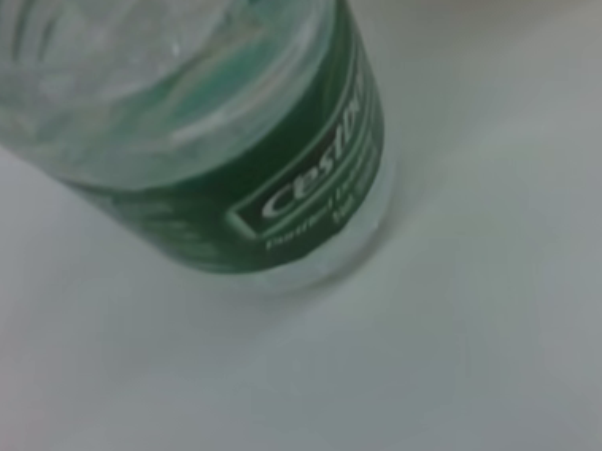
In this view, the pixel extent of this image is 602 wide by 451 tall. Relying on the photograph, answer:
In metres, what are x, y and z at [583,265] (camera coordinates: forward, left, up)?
(0.205, -0.061, -0.009)

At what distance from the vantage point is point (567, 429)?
0.195 meters

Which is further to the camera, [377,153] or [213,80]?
[377,153]

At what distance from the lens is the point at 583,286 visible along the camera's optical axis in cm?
20.3

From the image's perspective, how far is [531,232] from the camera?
0.688ft

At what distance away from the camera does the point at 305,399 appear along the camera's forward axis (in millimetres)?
209

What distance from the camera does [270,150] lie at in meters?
0.149

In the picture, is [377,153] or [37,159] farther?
[377,153]

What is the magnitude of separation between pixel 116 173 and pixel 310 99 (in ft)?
0.102

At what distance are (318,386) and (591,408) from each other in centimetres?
5.8

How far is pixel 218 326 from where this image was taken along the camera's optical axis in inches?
8.63

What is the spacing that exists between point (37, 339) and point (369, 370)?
7.9 cm

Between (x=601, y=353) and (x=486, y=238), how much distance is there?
35 millimetres

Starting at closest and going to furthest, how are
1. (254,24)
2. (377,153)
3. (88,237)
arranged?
1. (254,24)
2. (377,153)
3. (88,237)

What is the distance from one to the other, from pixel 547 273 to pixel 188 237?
0.083 m

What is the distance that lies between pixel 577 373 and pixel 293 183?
7.9 centimetres

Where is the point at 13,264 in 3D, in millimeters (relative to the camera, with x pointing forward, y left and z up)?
(236, 68, -9)

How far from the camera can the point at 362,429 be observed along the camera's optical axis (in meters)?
0.205

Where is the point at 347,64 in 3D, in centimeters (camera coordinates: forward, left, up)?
(15.6, -0.7, 2.6)

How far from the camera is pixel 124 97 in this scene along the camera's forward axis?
12.8 cm

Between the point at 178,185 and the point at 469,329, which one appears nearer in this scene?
the point at 178,185

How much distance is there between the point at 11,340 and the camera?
0.229 metres

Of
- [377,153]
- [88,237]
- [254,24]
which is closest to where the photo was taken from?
[254,24]
